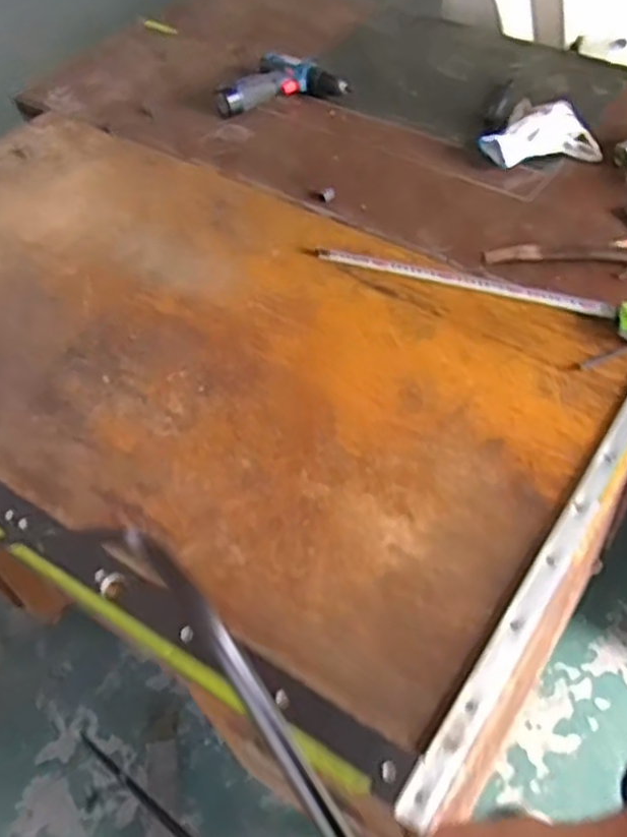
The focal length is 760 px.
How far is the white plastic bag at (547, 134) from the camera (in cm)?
127.2
